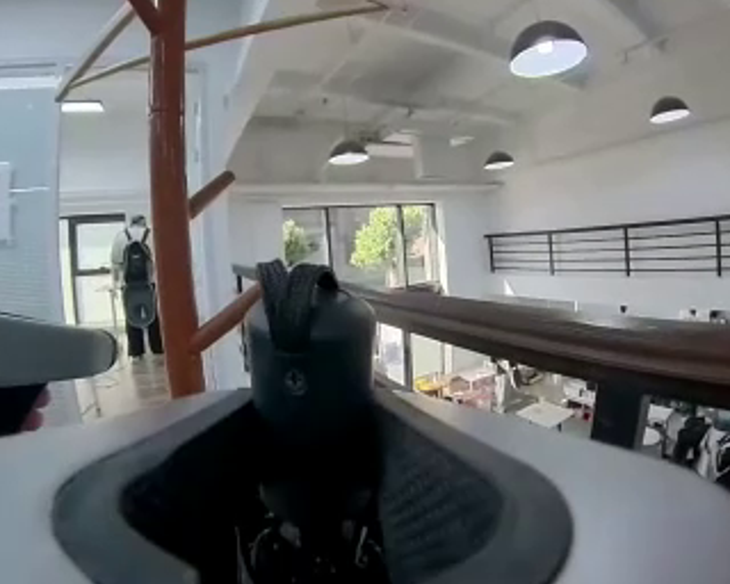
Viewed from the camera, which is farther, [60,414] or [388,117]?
[388,117]

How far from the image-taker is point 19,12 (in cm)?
110.5

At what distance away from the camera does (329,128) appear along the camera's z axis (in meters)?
5.381

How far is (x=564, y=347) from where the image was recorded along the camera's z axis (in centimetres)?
45.1

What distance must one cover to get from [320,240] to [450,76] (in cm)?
353.7

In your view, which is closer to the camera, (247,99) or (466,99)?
(247,99)

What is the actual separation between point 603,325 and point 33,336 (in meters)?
0.569

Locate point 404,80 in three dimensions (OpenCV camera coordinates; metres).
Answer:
(0.672, -3.078, 4.503)

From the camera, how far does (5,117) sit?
126.6cm

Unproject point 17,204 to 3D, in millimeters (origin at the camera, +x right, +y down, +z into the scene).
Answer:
(-2086, -434, 1417)

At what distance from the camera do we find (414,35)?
3094mm

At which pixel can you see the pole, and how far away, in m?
(179, 144), 0.250 m

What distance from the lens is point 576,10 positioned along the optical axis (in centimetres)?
293.8

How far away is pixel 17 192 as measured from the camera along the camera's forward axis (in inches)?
55.28

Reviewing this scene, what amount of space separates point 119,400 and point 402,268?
5555 millimetres

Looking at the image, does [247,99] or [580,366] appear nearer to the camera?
[580,366]

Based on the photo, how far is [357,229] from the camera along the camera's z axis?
21.174 feet

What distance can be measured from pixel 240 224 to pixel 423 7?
154.52 inches

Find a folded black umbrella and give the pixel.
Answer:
[313, 370]
